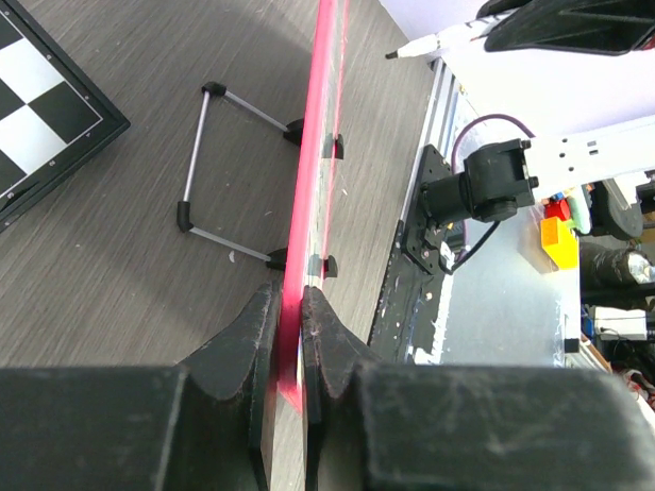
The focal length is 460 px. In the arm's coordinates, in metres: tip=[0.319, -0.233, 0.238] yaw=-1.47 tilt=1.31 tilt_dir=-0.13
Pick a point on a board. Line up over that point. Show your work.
Board: at (308, 233)
Going straight down, the gripper lands at: (80, 351)
Gap right in the picture ≈ -0.003 m
Gap up in the picture ≈ 0.015 m
Picture right, in the arm's axes = (cos(yaw), sin(yaw)) = (cos(-1.47), sin(-1.47)) = (0.101, -0.995)
Picture up, in the arm's axes = (-sin(yaw), cos(yaw)) = (0.995, 0.101)
Move = gap right × picture right + gap up × picture up = -0.003 × (0.101, -0.995) + 0.015 × (0.995, 0.101) = (0.015, 0.005) m
Target = tip + move = (0.319, -0.233) + (0.015, 0.005) = (0.334, -0.228) m
Length of the move = √(0.015² + 0.005²) = 0.016 m
Lined up before the move (within 0.02 m)? 0.016 < 0.02, so yes
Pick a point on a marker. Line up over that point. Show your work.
Marker: at (471, 31)
Going straight down, the gripper lands at: (80, 351)
Gap right in the picture ≈ 0.105 m
Gap up in the picture ≈ 0.154 m
Picture right, in the arm's axes = (cos(yaw), sin(yaw)) = (cos(-1.47), sin(-1.47)) = (0.101, -0.995)
Picture up, in the arm's axes = (-sin(yaw), cos(yaw)) = (0.995, 0.101)
Move = gap right × picture right + gap up × picture up = 0.105 × (0.101, -0.995) + 0.154 × (0.995, 0.101) = (0.164, -0.089) m
Target = tip + move = (0.319, -0.233) + (0.164, -0.089) = (0.483, -0.322) m
Length of the move = √(0.164² + (-0.089)²) = 0.187 m
Lined up before the move (within 0.02 m)? 0.187 ≥ 0.02, so no
